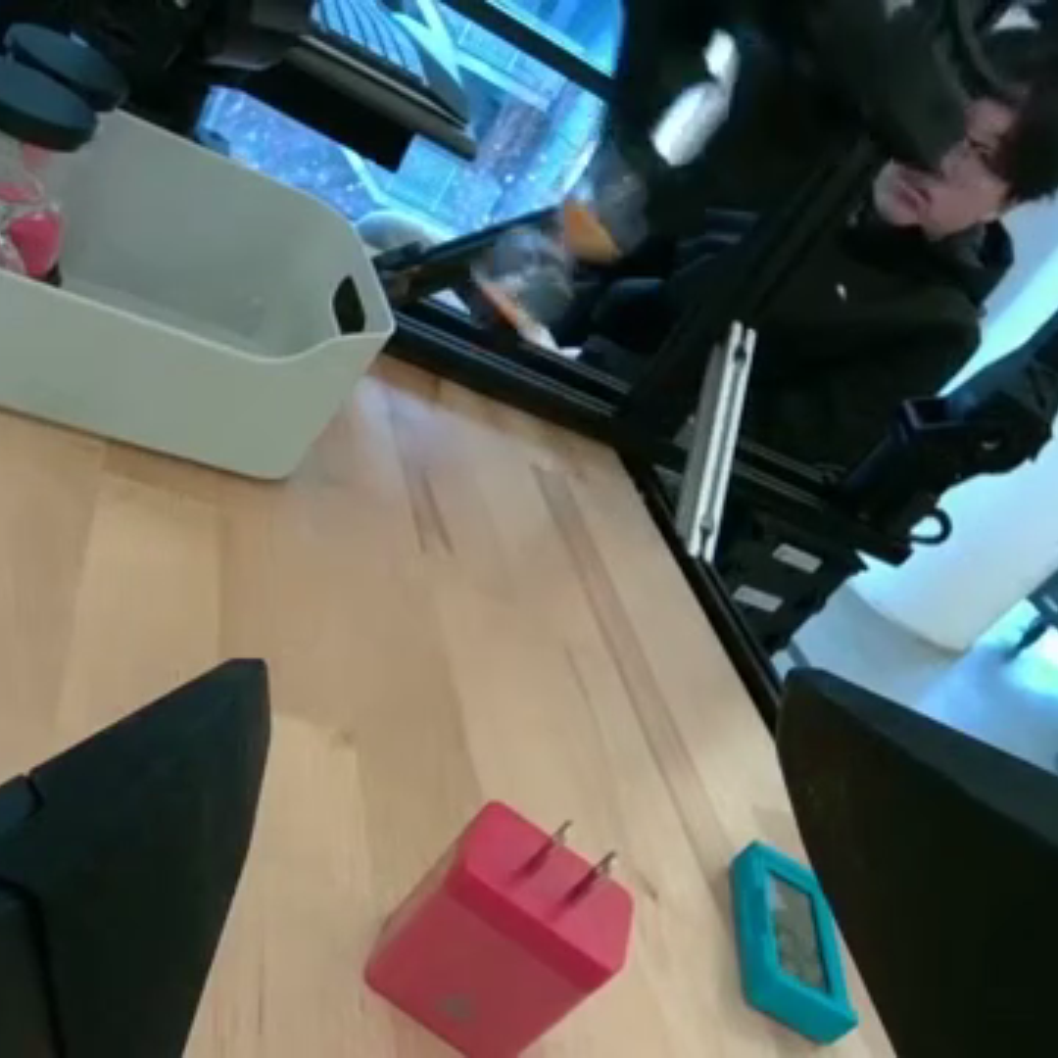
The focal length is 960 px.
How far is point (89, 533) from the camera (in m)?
0.33
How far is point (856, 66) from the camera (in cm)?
32.0
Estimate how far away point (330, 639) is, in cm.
34.9
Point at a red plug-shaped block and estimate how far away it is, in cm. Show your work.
Location: (504, 938)
Edge pixels: (430, 874), (578, 1000)
Size in the image = sqrt((578 - 430)^2 + (1000 - 874)^2) = 194 px
True size ≈ 4.6 cm
Depth = focal length * true size / size in the image = 960 * 4.6 / 194 = 22.8 cm
